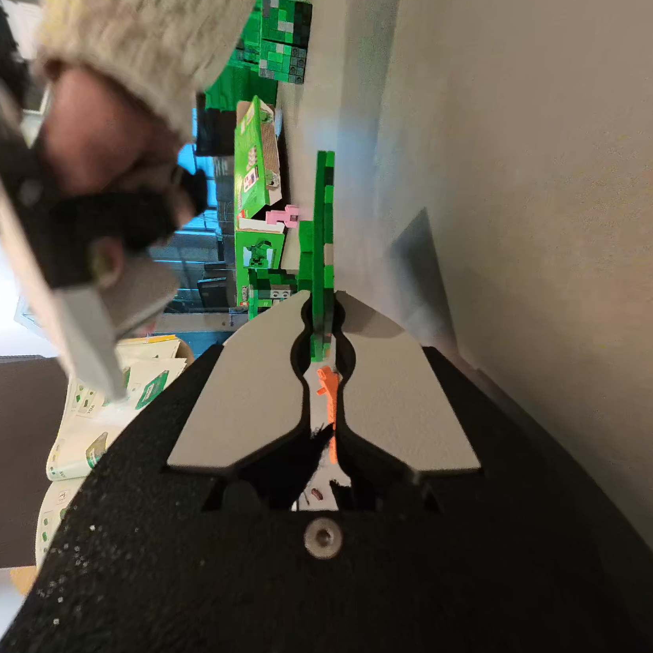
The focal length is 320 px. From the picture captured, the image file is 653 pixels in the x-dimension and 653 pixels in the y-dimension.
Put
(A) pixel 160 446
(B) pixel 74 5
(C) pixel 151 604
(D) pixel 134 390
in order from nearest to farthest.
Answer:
(C) pixel 151 604
(A) pixel 160 446
(B) pixel 74 5
(D) pixel 134 390

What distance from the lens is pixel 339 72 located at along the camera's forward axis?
22.9cm

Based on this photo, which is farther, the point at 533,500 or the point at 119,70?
the point at 119,70

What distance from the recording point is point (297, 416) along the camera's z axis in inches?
2.92

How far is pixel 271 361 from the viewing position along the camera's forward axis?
0.090m

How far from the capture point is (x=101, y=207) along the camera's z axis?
0.450ft

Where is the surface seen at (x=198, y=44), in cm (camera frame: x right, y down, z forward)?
(-6.0, -13.3, 14.5)

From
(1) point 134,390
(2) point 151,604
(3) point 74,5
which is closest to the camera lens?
(2) point 151,604

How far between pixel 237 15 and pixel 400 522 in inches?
8.30

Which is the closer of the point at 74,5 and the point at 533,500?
the point at 533,500

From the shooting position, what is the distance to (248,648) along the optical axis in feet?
0.133

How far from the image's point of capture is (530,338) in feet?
0.277

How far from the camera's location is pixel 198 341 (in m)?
4.024

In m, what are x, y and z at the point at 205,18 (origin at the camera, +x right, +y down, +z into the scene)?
(-0.055, -0.140, 0.140)

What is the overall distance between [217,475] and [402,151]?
0.483 feet

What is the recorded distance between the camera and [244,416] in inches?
2.91

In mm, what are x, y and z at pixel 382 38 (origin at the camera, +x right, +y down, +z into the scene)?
(29, -150, 163)

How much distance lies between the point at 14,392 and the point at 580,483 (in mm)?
699

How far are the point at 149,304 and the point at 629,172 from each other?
0.572 feet

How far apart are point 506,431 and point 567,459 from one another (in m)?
0.018

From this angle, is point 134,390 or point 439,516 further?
point 134,390

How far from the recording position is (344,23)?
0.716 ft

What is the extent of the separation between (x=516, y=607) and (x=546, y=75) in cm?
10.9
